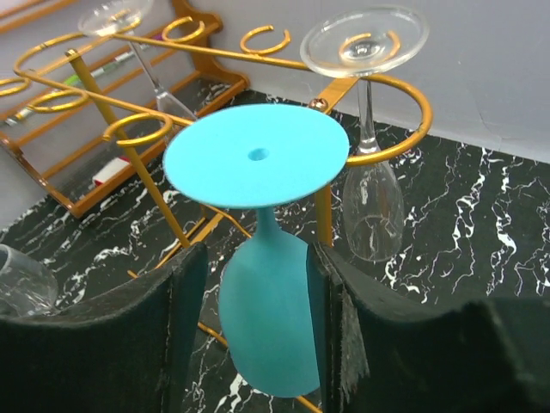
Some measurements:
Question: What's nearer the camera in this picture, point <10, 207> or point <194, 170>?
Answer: Point <194, 170>.

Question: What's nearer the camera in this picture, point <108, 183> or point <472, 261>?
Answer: Point <472, 261>.

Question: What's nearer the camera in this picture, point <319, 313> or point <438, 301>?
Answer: Point <319, 313>.

